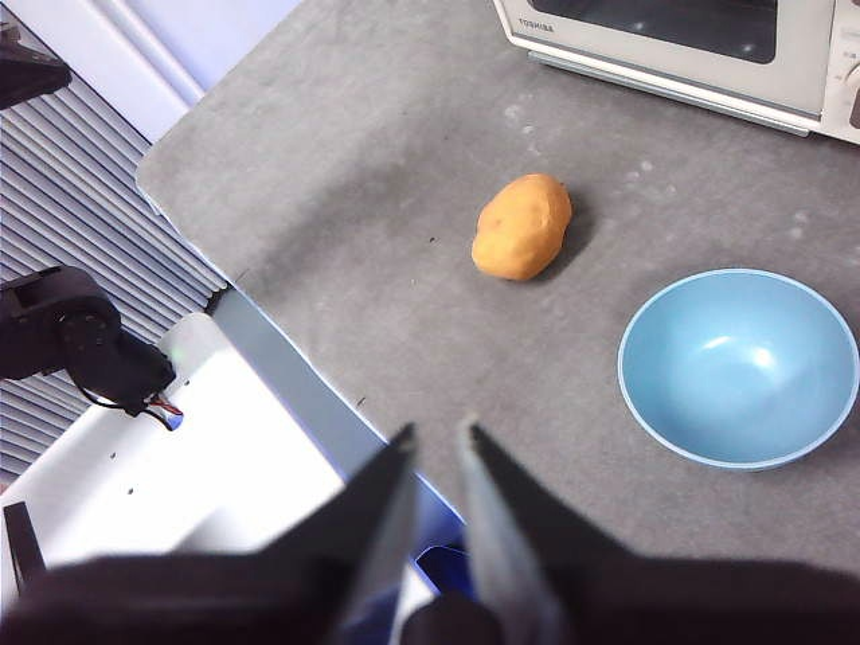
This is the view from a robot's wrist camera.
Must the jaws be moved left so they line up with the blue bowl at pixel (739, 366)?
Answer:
No.
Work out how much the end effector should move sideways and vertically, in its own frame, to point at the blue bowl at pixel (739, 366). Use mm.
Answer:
right by 190, down by 94
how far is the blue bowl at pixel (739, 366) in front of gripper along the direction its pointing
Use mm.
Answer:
233
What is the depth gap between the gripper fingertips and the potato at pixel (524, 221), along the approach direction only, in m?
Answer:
0.326
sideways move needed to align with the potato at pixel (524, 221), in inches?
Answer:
right by 2.5
